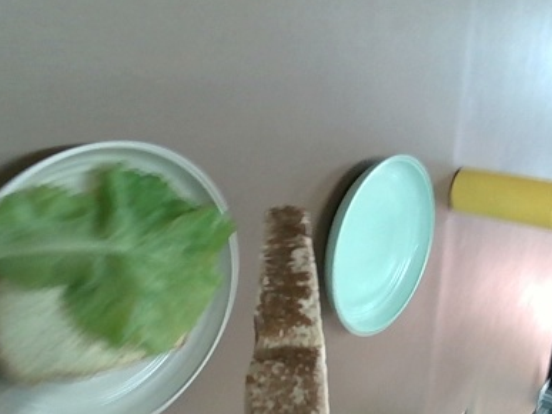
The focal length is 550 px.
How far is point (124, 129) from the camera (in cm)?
35.7
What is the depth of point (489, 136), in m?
0.846
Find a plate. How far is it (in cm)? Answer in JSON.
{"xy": [380, 239], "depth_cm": 64.2}
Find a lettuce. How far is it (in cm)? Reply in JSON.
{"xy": [133, 250], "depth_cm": 34.5}
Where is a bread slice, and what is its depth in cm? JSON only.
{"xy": [34, 343], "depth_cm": 32.5}
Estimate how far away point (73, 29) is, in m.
0.316
